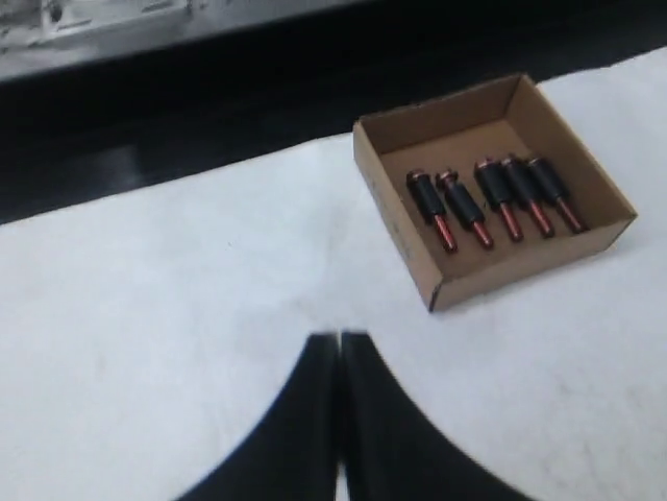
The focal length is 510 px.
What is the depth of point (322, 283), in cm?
40.4
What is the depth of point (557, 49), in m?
0.559
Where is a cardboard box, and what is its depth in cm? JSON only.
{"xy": [521, 262], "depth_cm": 36.8}
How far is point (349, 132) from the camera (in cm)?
49.2
